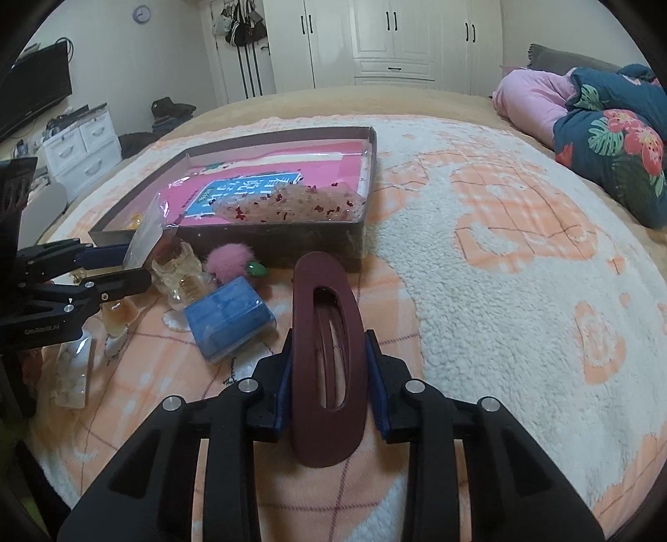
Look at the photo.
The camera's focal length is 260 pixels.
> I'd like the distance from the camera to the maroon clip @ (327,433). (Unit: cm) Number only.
8.4
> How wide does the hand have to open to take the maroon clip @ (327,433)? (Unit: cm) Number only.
3.0
